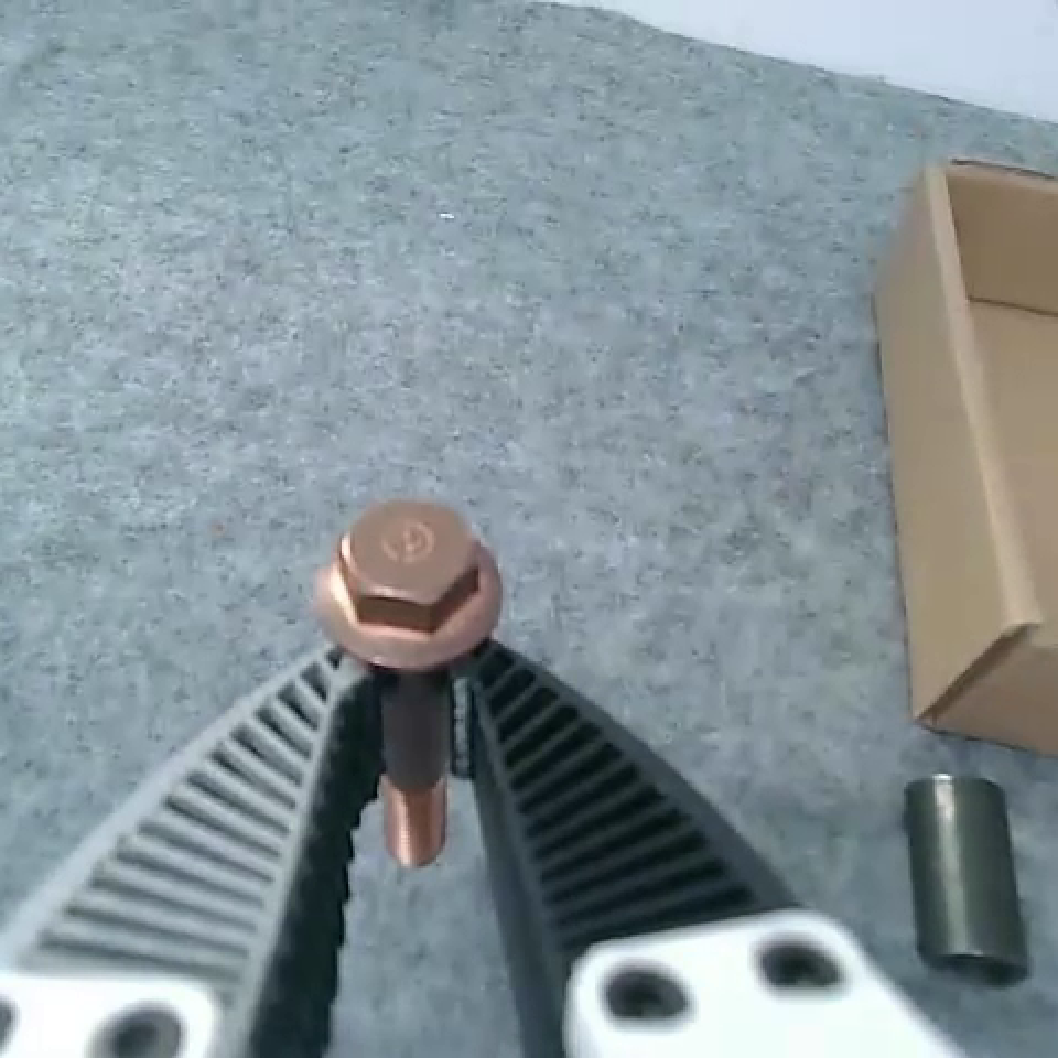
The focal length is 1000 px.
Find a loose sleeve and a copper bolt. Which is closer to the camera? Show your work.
Loose sleeve: at (964, 873), depth ≈ 19.0 cm
Copper bolt: at (408, 583), depth ≈ 11.0 cm
Depths: 11.0 < 19.0
Closer: copper bolt
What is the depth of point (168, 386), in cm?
26.3
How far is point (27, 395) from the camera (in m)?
0.253
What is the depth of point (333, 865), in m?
0.099
